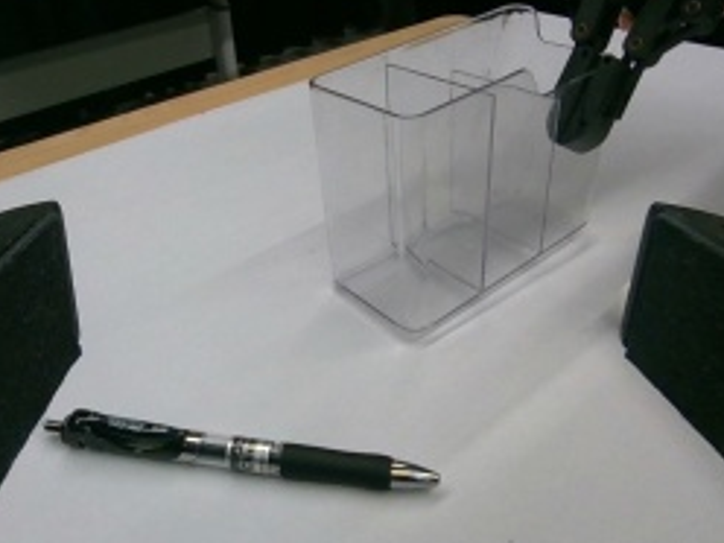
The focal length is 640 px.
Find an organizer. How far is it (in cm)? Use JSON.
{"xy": [453, 188], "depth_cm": 24.1}
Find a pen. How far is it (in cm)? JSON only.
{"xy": [94, 430], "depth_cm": 23.8}
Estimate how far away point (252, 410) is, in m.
0.254
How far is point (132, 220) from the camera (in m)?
0.383
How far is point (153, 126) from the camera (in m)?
0.548
